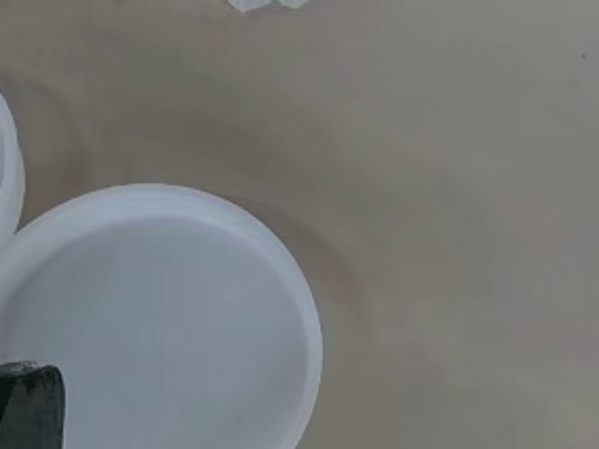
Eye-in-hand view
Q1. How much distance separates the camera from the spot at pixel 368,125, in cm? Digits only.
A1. 17

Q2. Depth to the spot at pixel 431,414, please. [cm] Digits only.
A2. 14

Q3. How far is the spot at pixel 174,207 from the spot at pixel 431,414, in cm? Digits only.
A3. 6

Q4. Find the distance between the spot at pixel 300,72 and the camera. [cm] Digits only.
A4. 18

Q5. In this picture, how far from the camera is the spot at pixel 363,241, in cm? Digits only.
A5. 16

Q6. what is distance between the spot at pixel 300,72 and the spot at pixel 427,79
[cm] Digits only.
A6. 3

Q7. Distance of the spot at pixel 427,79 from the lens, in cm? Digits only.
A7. 18

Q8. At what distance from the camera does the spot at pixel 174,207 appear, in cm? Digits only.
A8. 15

